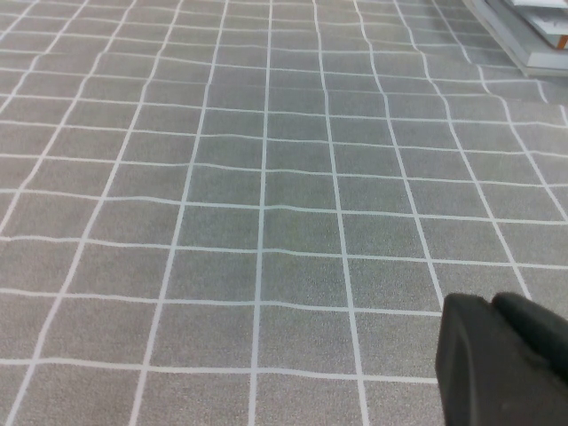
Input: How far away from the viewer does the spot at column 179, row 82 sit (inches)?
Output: I'd estimate 17.3 inches.
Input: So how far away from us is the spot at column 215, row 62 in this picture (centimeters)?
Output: It's about 46.8 centimeters away.
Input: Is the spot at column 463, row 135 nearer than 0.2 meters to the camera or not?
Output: no
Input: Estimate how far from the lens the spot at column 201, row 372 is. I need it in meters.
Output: The camera is 0.236 meters from the spot at column 201, row 372.
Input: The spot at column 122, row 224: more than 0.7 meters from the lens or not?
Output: no
